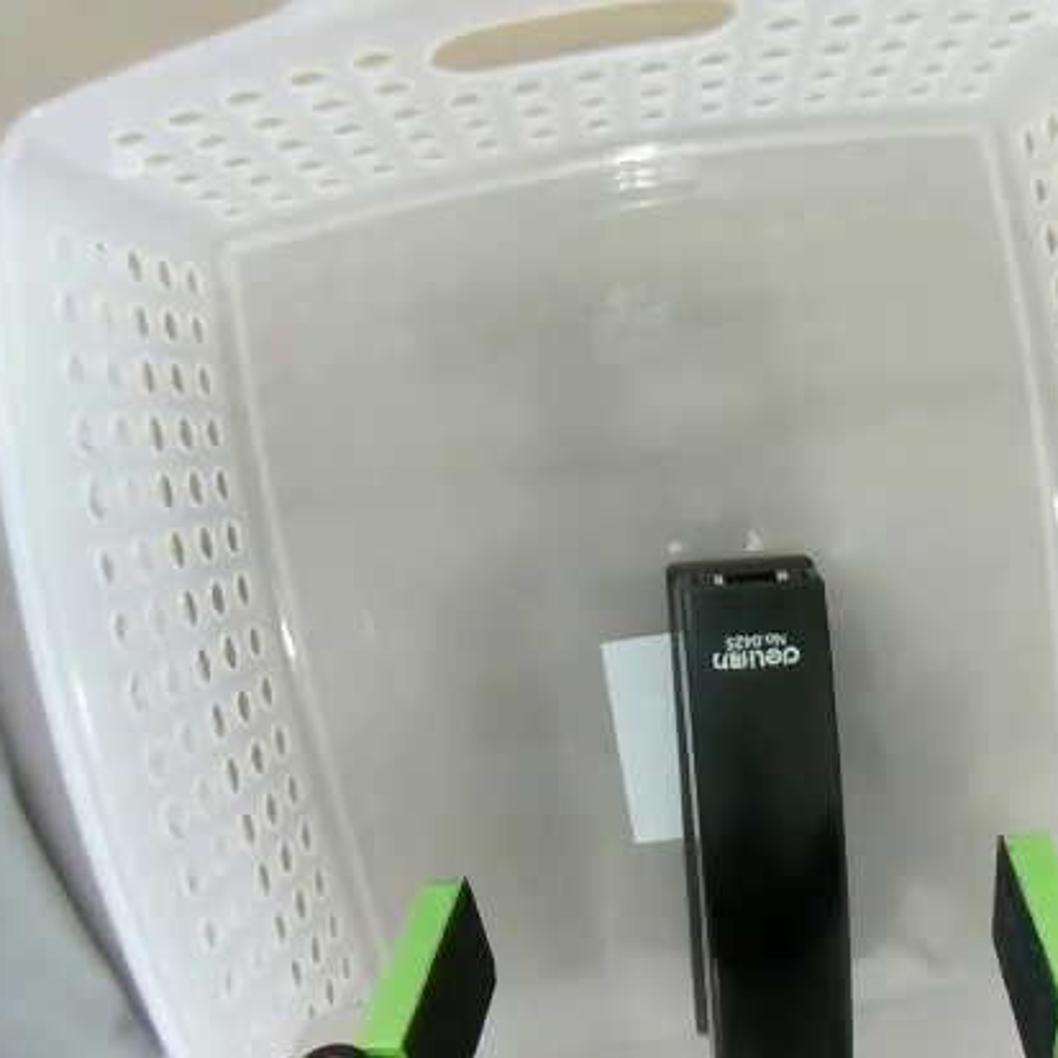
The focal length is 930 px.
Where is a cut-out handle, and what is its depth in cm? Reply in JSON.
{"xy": [582, 34], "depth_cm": 14.1}
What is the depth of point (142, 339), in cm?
16.3
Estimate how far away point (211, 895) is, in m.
0.167
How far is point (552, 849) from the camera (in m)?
0.219
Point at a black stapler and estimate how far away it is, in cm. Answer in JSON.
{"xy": [762, 854], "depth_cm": 17.1}
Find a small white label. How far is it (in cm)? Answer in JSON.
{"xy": [646, 739], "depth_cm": 21.4}
